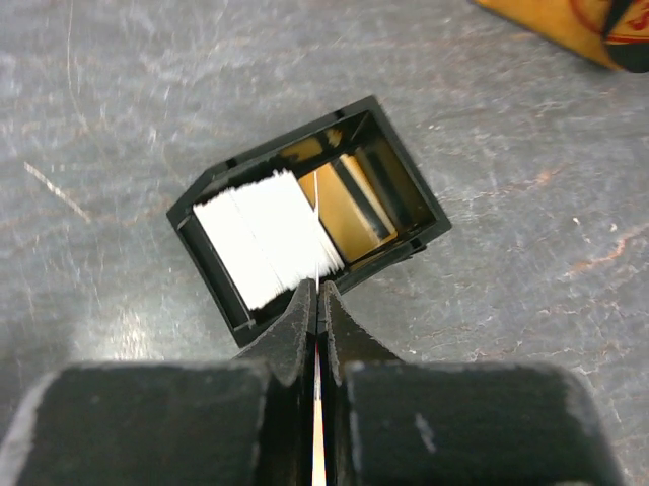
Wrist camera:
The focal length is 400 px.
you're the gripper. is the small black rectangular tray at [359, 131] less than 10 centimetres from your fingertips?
no
